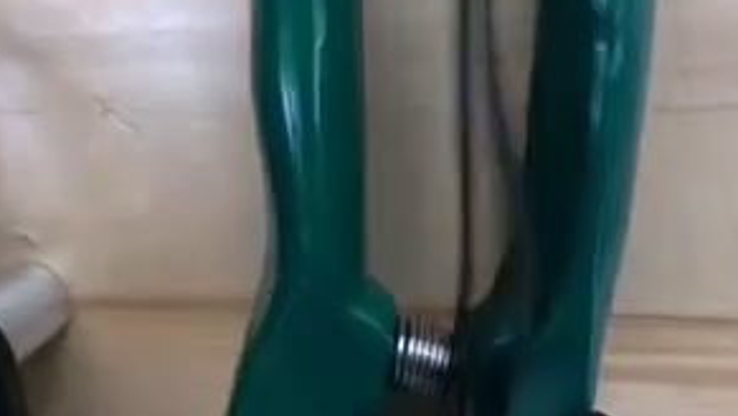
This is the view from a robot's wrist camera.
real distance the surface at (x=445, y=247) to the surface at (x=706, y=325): 3.9 centimeters.
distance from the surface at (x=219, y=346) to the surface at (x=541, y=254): 5.9 centimeters.
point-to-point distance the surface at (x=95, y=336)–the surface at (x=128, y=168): 3.0 centimeters.
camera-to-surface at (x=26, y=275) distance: 13.2 centimeters.
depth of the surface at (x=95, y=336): 13.4 centimeters.
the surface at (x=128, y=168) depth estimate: 12.5 centimeters.
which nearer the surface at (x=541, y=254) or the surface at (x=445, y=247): The surface at (x=541, y=254).
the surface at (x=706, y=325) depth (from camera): 11.4 centimeters.
